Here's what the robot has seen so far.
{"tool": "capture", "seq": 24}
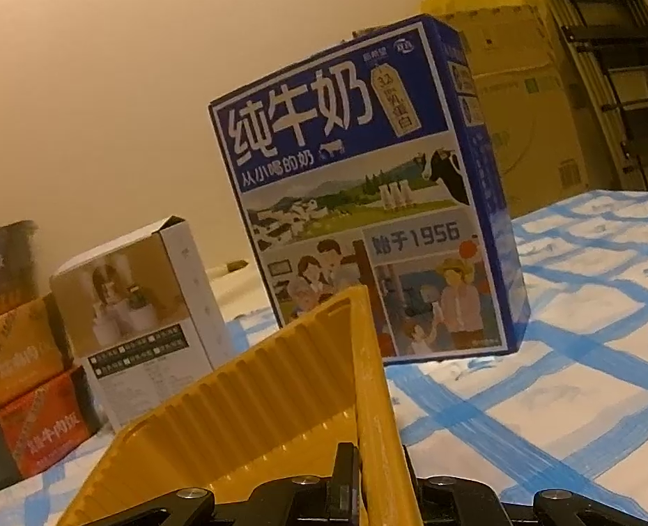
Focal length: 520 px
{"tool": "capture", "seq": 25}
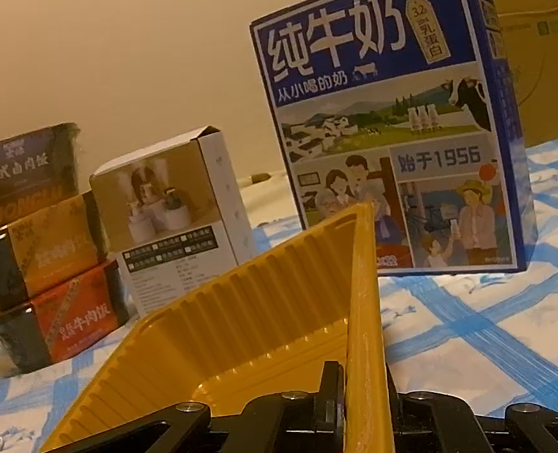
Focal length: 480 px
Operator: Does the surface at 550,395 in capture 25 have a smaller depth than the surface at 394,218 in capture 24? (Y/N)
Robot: Y
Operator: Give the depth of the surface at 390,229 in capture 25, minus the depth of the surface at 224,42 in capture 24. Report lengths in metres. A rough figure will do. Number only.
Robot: -0.81
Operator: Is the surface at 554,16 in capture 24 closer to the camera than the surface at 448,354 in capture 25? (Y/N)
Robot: N
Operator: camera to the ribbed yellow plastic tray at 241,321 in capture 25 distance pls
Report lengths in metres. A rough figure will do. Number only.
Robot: 0.32
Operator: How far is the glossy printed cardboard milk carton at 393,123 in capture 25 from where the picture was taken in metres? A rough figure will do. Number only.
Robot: 0.40
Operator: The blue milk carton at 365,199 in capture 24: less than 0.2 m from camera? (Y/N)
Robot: N
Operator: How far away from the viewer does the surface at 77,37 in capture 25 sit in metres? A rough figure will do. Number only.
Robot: 1.17
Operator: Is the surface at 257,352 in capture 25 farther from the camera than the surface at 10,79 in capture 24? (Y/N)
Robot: N
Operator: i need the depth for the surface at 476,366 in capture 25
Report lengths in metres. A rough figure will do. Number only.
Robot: 0.27
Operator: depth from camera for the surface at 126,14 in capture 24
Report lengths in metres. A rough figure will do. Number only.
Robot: 1.18
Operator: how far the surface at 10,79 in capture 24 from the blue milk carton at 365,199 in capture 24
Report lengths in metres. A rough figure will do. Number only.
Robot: 1.18
